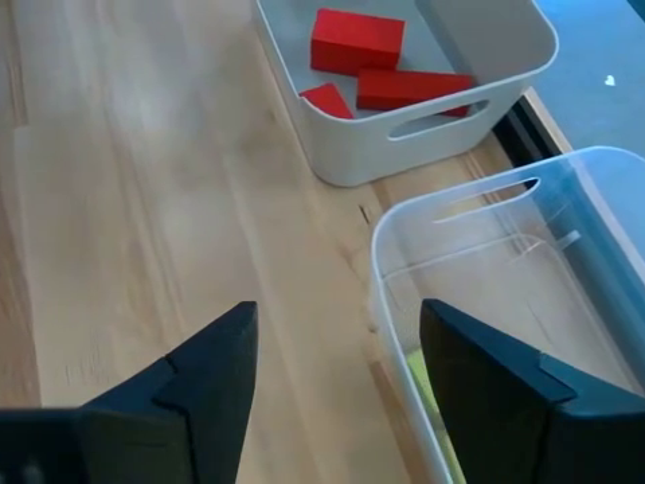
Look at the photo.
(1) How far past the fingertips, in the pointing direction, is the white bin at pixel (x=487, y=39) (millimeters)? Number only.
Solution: 207
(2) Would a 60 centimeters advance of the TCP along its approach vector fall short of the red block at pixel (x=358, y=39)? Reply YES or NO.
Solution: NO
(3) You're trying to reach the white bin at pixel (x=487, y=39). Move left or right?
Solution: right
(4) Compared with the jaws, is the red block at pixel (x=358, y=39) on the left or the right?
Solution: right
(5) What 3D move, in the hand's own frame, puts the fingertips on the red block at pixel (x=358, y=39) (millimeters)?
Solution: right by 26, up by 80 and forward by 225
